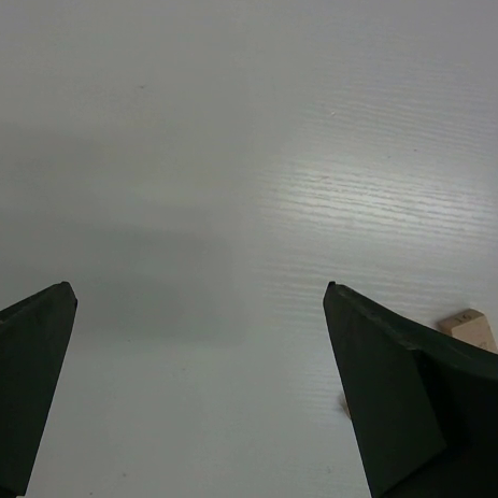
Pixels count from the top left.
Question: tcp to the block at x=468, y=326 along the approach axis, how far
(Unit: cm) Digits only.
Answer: 4.5

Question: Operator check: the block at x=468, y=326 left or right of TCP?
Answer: right

